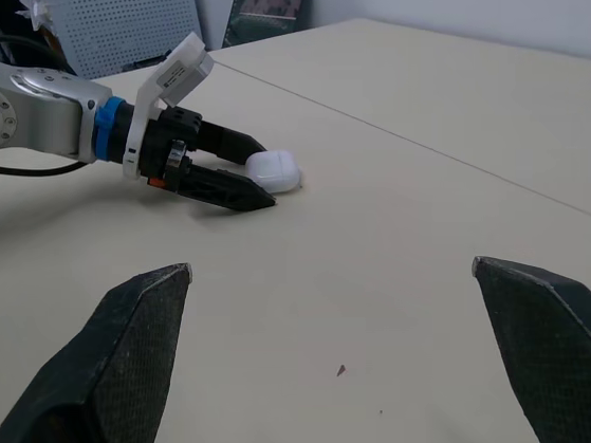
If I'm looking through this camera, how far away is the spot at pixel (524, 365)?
About 0.080 meters.

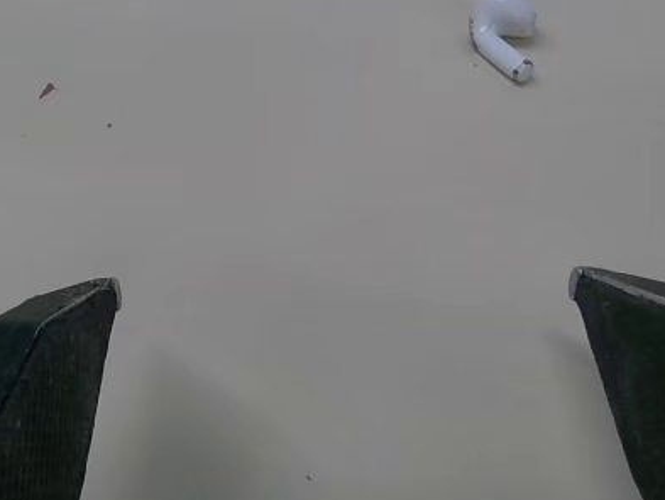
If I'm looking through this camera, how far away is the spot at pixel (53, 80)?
About 0.192 meters.

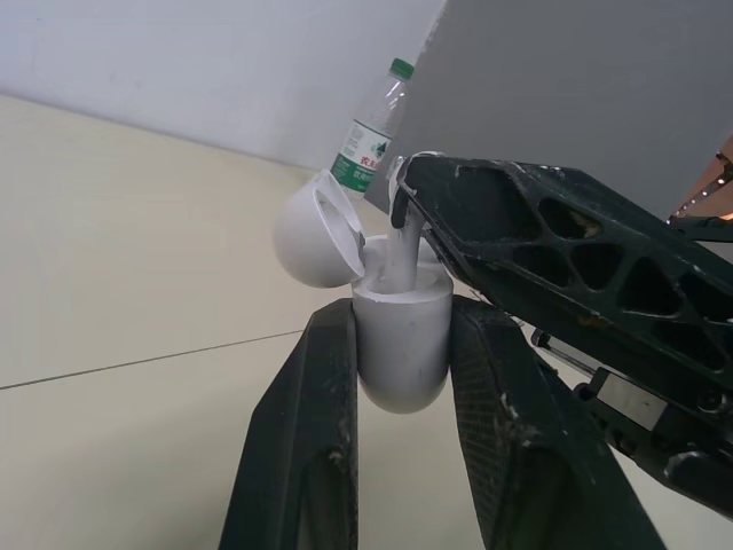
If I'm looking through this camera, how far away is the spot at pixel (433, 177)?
About 0.077 meters.

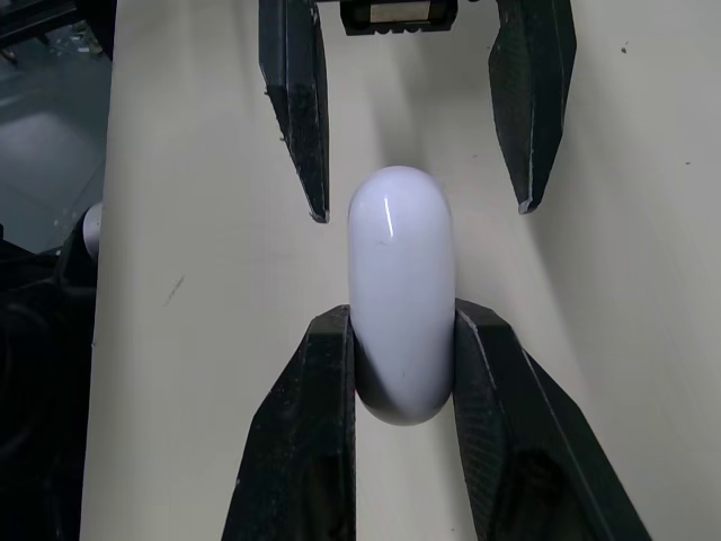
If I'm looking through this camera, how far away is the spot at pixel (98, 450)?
About 0.192 meters.

